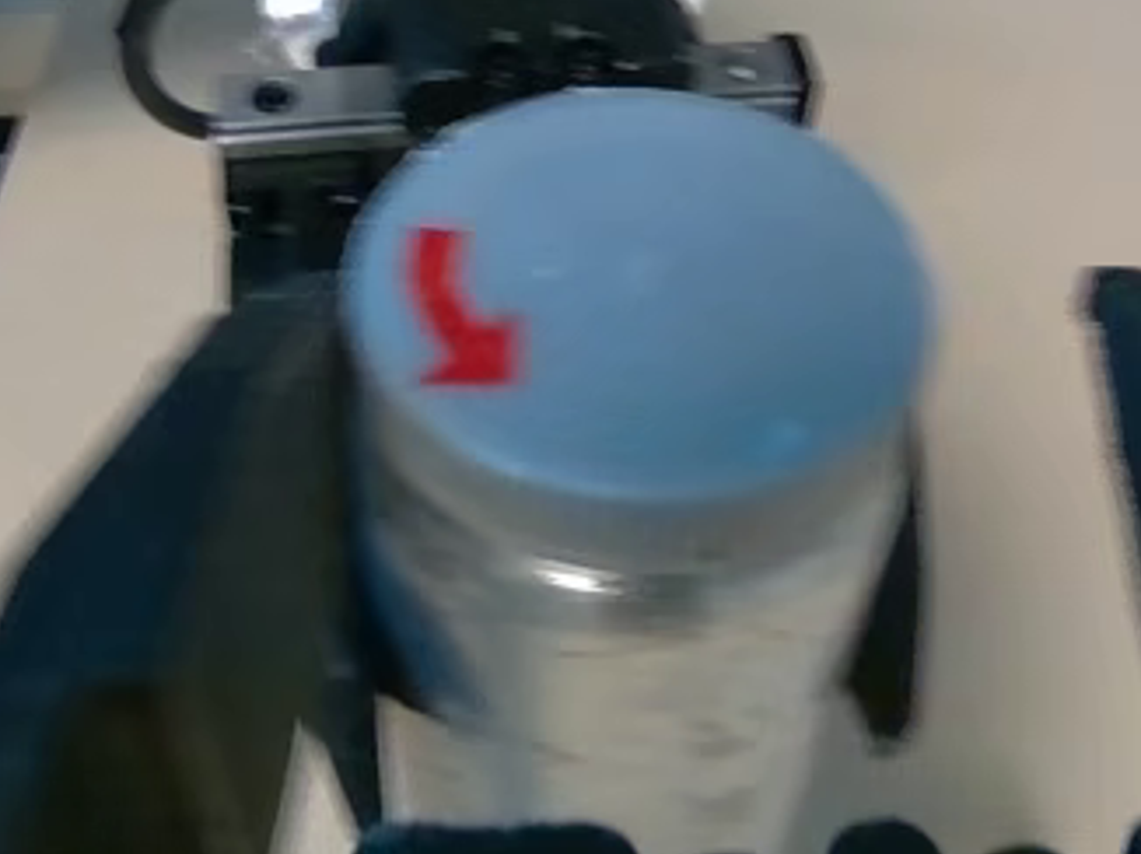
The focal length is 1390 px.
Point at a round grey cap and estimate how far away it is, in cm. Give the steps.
Pixel: (638, 309)
Opposite edges: (348, 329), (929, 329)
Span in the image = 929 − 348 = 581 px
Actual span ≈ 4.7 cm
Distance = focal length × actual span ÷ span in the image = 1390 × 4.7 ÷ 581 = 11.2 cm
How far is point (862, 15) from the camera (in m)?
0.453
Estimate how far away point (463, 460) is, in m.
0.103
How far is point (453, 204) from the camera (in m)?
0.122
